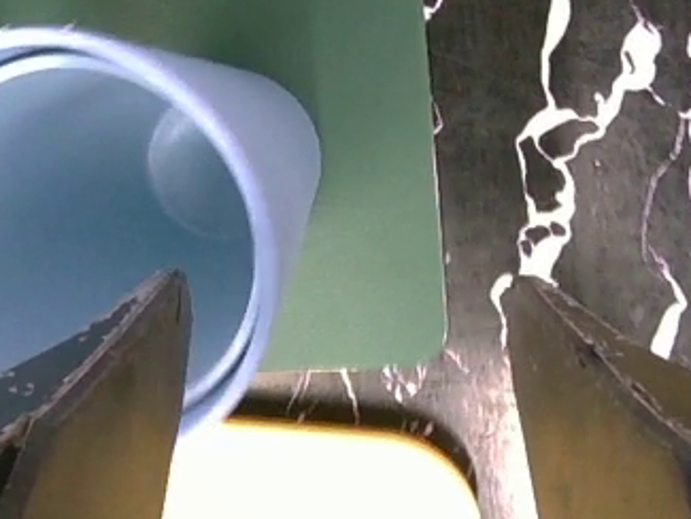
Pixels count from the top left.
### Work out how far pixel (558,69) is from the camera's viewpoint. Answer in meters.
0.258 meters

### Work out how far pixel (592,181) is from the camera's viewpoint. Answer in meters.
0.266 meters

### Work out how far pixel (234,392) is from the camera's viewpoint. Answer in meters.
0.164 meters

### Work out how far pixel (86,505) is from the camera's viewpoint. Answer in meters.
0.096 meters

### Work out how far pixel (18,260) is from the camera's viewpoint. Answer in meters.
0.202 meters

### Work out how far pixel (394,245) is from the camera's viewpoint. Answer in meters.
0.280 meters

